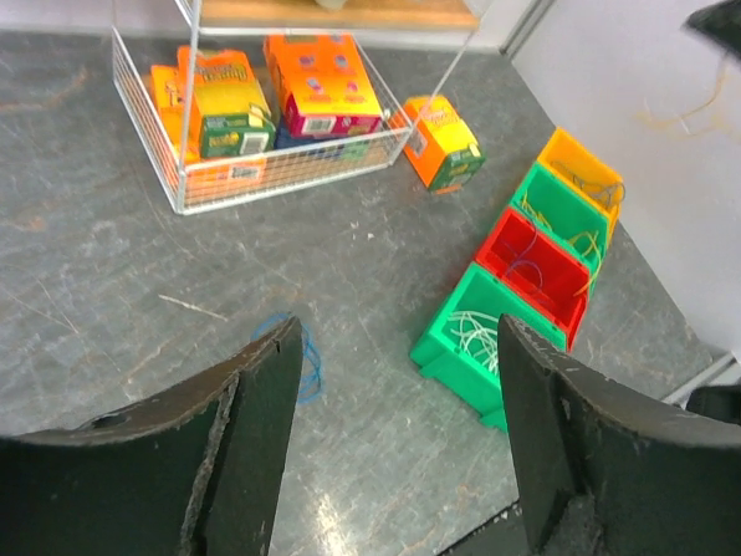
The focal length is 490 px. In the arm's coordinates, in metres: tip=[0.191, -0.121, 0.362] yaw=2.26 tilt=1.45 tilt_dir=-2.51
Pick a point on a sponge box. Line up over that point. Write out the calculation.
Sponge box: at (230, 113)
Going straight down, the gripper lands at: (243, 489)
Error right in the picture: about -0.082 m
Error up in the picture: about 0.332 m
Picture right, in the arm's axes = (cos(yaw), sin(yaw)) = (cos(2.26), sin(2.26)) = (-0.636, 0.772)
Picture up, in the arm's axes = (-sin(yaw), cos(yaw)) = (-0.772, -0.636)
Move = error right * picture right + error up * picture up = -0.082 * (-0.636, 0.772) + 0.332 * (-0.772, -0.636) = (-0.204, -0.274) m
New position = tip + move = (0.191, -0.121) + (-0.204, -0.274) = (-0.013, -0.395) m
Distance to move = sqrt((-0.204)^2 + (-0.274)^2) = 0.342 m
Lined up already (within 0.02 m)? 0.342 >= 0.02, so no
